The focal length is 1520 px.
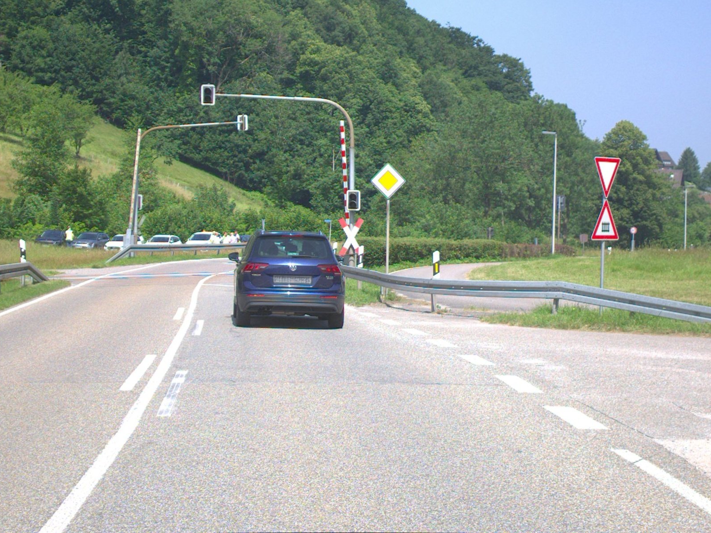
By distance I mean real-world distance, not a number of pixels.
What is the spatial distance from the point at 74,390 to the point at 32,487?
18.7 ft

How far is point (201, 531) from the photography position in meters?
7.98

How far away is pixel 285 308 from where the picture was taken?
24.4 metres

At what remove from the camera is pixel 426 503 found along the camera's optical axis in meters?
8.94

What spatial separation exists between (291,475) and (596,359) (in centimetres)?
1092

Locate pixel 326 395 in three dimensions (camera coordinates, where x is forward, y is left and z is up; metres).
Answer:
(14.85, 0.28, -1.26)

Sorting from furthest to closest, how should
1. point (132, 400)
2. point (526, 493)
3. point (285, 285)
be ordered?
point (285, 285)
point (132, 400)
point (526, 493)

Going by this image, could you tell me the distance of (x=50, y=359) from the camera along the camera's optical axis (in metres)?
18.2

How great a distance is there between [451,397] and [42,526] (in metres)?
7.29

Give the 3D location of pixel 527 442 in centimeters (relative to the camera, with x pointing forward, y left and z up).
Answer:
(1165, -131, -133)

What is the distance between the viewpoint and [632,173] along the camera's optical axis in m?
27.5

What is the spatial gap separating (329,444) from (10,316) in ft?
52.5

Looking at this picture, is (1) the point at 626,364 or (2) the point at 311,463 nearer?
(2) the point at 311,463

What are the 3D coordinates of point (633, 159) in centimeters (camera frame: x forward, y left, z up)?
(2789, -507, 195)

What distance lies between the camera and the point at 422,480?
9.67 metres

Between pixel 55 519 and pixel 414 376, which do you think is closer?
pixel 55 519

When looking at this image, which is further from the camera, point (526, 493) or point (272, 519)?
point (526, 493)

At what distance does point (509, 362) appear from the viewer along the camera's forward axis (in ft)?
63.1

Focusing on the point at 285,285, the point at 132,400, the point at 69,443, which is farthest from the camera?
the point at 285,285

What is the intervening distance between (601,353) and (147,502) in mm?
13032

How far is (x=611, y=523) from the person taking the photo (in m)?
8.35

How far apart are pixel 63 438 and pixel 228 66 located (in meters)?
38.0

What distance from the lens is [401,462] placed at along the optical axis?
1046 cm
